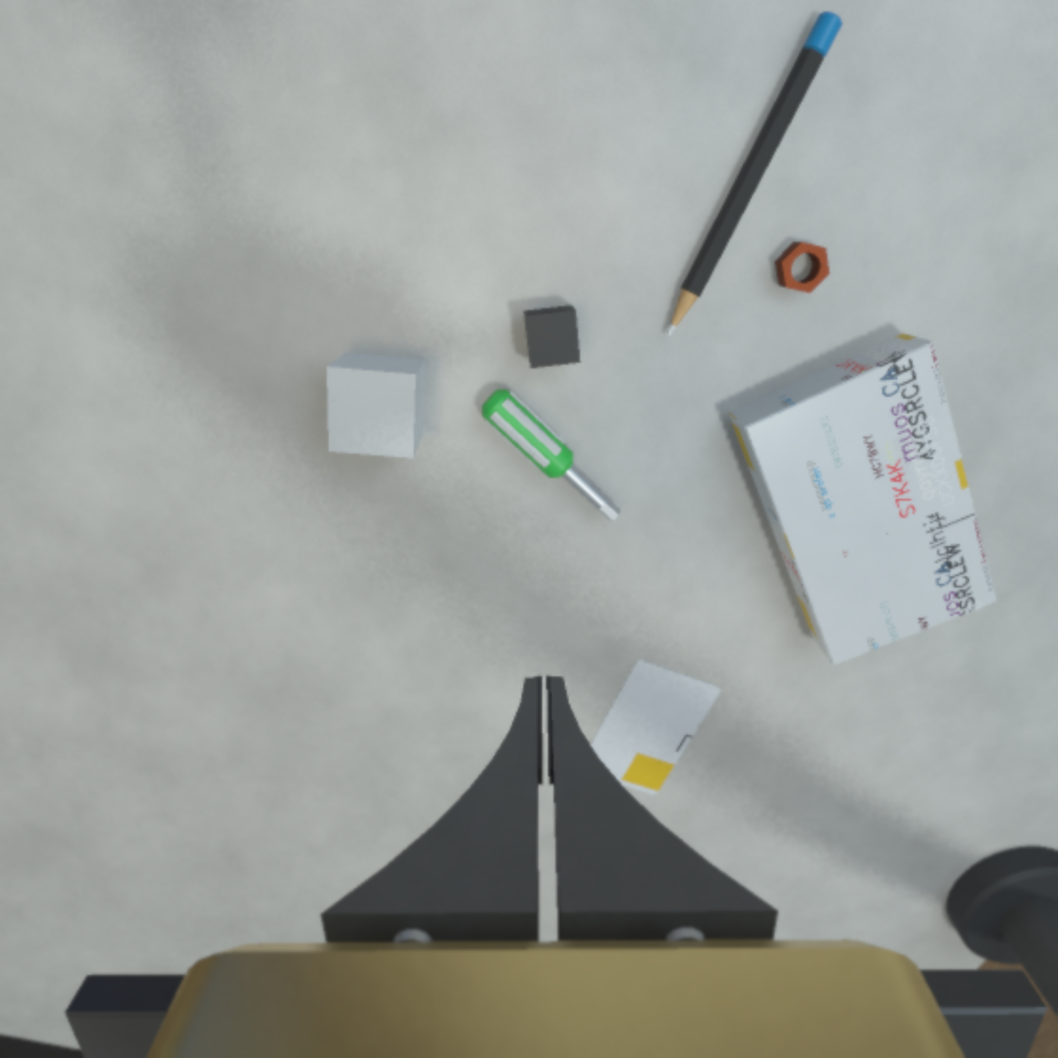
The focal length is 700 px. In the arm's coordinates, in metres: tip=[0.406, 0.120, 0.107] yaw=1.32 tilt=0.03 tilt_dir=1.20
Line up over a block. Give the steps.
Block: at (376, 405)
Where the gripper would land: (529, 456)
Offset right in the image: about -0.065 m
Offset up in the image: about 0.031 m
Image right, in the arm's axes = (cos(yaw), sin(yaw)) = (cos(1.32), sin(1.32)) = (0.248, 0.969)
Image up, in the arm's axes = (-sin(yaw), cos(yaw)) = (-0.969, 0.248)
Move = offset right * image right + offset up * image up = -0.065 * (0.248, 0.969) + 0.031 * (-0.969, 0.248) = (-0.046, -0.055) m
New position = tip + move = (0.406, 0.120) + (-0.046, -0.055) = (0.360, 0.065) m
Distance to move = sqrt((-0.046)^2 + (-0.055)^2) = 0.072 m
Lined up to begin with (within 0.02 m)? 0.072 >= 0.02, so no
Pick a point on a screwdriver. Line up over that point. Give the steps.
Screwdriver: at (541, 446)
Where the gripper would land: (529, 456)
Offset right in the image: about 0.006 m
Offset up in the image: about 0.005 m
Image right, in the arm's axes = (cos(yaw), sin(yaw)) = (cos(1.32), sin(1.32)) = (0.248, 0.969)
Image up, in the arm's axes = (-sin(yaw), cos(yaw)) = (-0.969, 0.248)
Move = offset right * image right + offset up * image up = 0.006 * (0.248, 0.969) + 0.005 * (-0.969, 0.248) = (-0.003, 0.007) m
New position = tip + move = (0.406, 0.120) + (-0.003, 0.007) = (0.403, 0.127) m
Distance to move = sqrt((-0.003)^2 + 0.007^2) = 0.008 m
Lined up to begin with (within 0.02 m)? 0.008 < 0.02, so yes
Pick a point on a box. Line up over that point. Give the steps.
Box: at (868, 497)
Where the gripper would land: (529, 456)
Offset right in the image: about 0.159 m
Offset up in the image: about -0.021 m
Image right, in the arm's axes = (cos(yaw), sin(yaw)) = (cos(1.32), sin(1.32)) = (0.248, 0.969)
Image up, in the arm's axes = (-sin(yaw), cos(yaw)) = (-0.969, 0.248)
Move = offset right * image right + offset up * image up = 0.159 * (0.248, 0.969) + (-0.021) * (-0.969, 0.248) = (0.060, 0.149) m
New position = tip + move = (0.406, 0.120) + (0.060, 0.149) = (0.466, 0.269) m
Distance to move = sqrt(0.060^2 + 0.149^2) = 0.161 m
Lined up to begin with (within 0.02 m)? 0.161 >= 0.02, so no
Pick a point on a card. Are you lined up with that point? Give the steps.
Card: at (652, 724)
Where the gripper would land: (529, 456)
Offset right in the image: about 0.070 m
Offset up in the image: about -0.171 m
Image right, in the arm's axes = (cos(yaw), sin(yaw)) = (cos(1.32), sin(1.32)) = (0.248, 0.969)
Image up, in the arm's axes = (-sin(yaw), cos(yaw)) = (-0.969, 0.248)
Move = offset right * image right + offset up * image up = 0.070 * (0.248, 0.969) + (-0.171) * (-0.969, 0.248) = (0.183, 0.025) m
New position = tip + move = (0.406, 0.120) + (0.183, 0.025) = (0.589, 0.145) m
Distance to move = sqrt(0.183^2 + 0.025^2) = 0.185 m
Lined up (within 0.02 m)? 0.185 >= 0.02, so no
